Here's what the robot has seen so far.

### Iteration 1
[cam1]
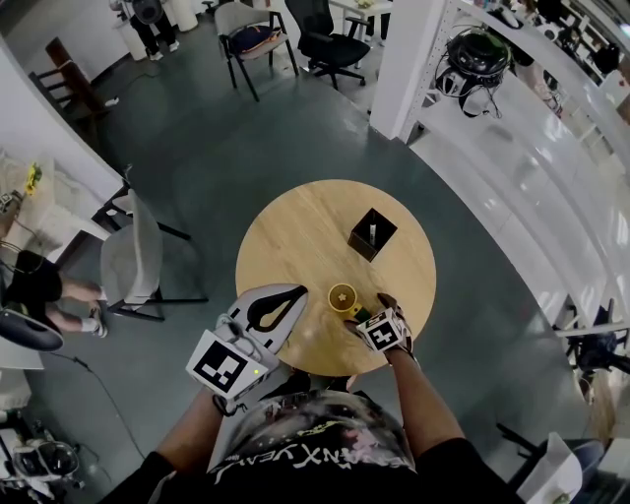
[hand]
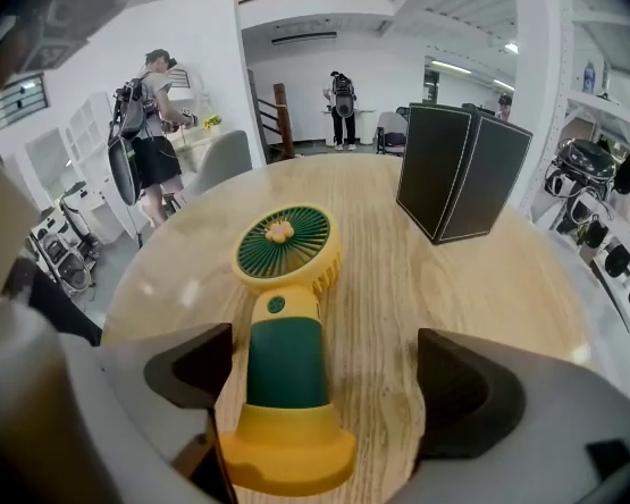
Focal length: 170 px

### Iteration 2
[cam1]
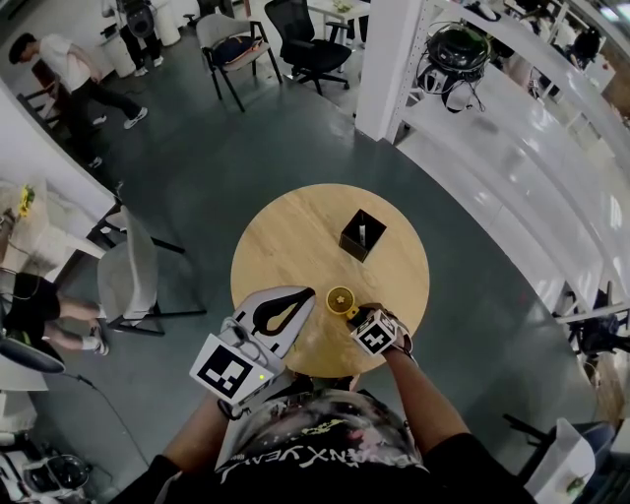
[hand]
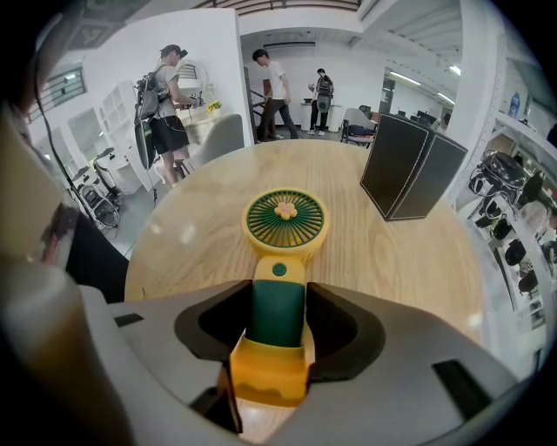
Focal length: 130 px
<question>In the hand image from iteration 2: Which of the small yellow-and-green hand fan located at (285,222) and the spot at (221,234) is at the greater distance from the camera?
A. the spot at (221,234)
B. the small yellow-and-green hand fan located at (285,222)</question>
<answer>A</answer>
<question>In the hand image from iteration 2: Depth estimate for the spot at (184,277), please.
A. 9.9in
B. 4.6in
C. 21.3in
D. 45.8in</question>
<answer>B</answer>
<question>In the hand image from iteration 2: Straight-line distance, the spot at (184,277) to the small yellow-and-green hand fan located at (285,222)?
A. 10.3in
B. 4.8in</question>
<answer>B</answer>
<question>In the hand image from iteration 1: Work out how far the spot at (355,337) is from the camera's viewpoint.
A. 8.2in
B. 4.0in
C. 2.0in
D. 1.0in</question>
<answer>B</answer>
